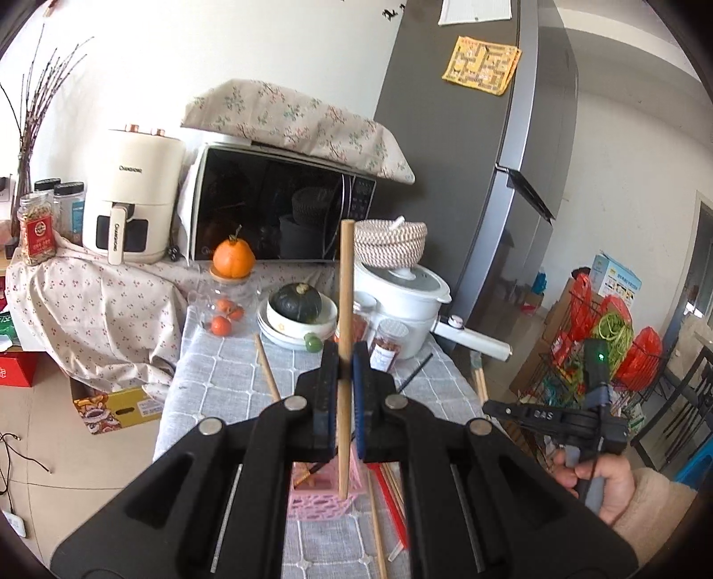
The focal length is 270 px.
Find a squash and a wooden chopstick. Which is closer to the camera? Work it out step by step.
Squash: at (298, 302), depth ≈ 54.5 cm
Wooden chopstick: at (345, 346), depth ≈ 11.7 cm
Comparison: 11.7 < 54.5
Closer to the camera: wooden chopstick
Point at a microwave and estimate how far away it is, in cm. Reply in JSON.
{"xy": [288, 201], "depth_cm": 60.1}
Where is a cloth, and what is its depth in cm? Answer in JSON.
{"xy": [258, 111], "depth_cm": 43.9}
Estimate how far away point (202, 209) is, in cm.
48.5
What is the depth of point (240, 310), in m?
0.581
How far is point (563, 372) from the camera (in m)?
0.485
